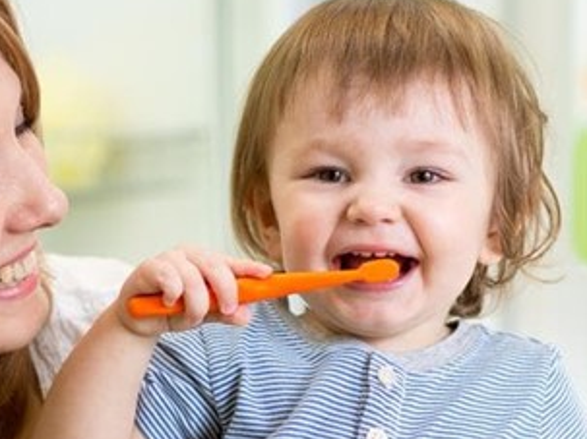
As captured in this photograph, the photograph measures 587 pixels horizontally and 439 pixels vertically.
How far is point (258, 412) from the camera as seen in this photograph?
112cm

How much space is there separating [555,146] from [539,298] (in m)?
0.21

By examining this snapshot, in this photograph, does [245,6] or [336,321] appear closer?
[336,321]

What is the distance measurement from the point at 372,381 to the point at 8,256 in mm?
255

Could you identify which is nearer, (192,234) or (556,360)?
(556,360)

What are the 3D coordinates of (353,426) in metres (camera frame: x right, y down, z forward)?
(0.04, 0.13, 1.09)

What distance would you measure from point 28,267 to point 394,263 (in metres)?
0.26

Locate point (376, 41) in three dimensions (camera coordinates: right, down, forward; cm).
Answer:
(5, -12, 115)

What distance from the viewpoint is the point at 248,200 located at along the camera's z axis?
1.24m

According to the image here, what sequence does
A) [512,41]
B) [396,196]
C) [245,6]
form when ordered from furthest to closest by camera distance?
[245,6]
[512,41]
[396,196]

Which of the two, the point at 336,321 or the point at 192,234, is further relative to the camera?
the point at 192,234

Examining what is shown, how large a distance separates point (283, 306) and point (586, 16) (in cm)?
125

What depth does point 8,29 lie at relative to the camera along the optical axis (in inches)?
48.1

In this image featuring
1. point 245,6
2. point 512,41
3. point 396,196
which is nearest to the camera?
point 396,196

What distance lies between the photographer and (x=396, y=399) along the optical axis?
3.60 feet

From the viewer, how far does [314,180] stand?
44.8 inches

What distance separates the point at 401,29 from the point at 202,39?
154cm

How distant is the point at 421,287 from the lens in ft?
3.70

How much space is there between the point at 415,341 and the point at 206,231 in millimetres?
1542

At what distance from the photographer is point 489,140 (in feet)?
3.84

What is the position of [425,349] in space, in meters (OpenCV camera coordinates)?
(0.09, 0.09, 1.17)

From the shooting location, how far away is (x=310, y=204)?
3.67 ft

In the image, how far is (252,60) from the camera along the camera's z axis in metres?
2.59
